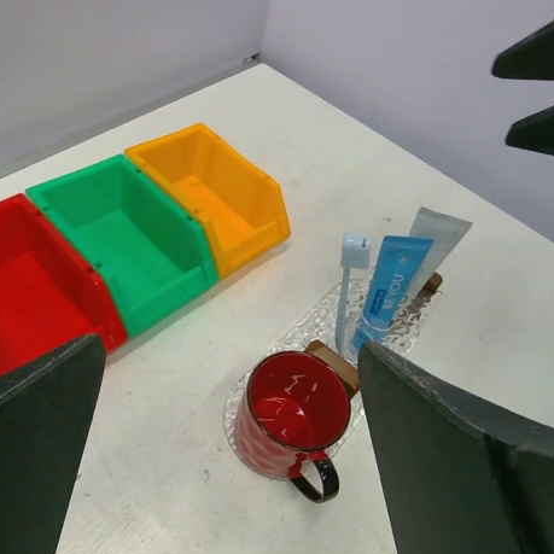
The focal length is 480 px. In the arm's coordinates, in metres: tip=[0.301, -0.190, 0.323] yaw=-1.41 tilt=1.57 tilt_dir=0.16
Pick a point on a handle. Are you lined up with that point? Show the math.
Handle: at (328, 477)
Spot straight below the gripper: (168, 550)
Offset right in the image ≈ 0.112 m
Offset up in the image ≈ 0.042 m
Image right, in the arm's axes = (cos(yaw), sin(yaw)) = (cos(-1.41), sin(-1.41)) = (0.160, -0.987)
Image up, in the arm's axes = (-sin(yaw), cos(yaw)) = (0.987, 0.160)
Move = offset right · image right + offset up · image up = 0.112 · (0.160, -0.987) + 0.042 · (0.987, 0.160) = (0.059, -0.104) m
New position = tip + move = (0.301, -0.190) + (0.059, -0.104) = (0.360, -0.294) m
Distance to move = √(0.059² + (-0.104)²) = 0.120 m
Lined up (within 0.02 m)? 0.120 ≥ 0.02, so no
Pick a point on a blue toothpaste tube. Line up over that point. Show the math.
Blue toothpaste tube: at (401, 254)
Spot straight below the gripper: (168, 550)
Offset right in the image ≈ 0.169 m
Offset up in the image ≈ 0.212 m
Image right, in the arm's axes = (cos(yaw), sin(yaw)) = (cos(-1.41), sin(-1.41)) = (0.160, -0.987)
Image up, in the arm's axes = (-sin(yaw), cos(yaw)) = (0.987, 0.160)
Move = offset right · image right + offset up · image up = 0.169 · (0.160, -0.987) + 0.212 · (0.987, 0.160) = (0.236, -0.133) m
New position = tip + move = (0.301, -0.190) + (0.236, -0.133) = (0.537, -0.323) m
Distance to move = √(0.236² + (-0.133)²) = 0.271 m
Lined up to begin with (within 0.02 m)? 0.271 ≥ 0.02, so no
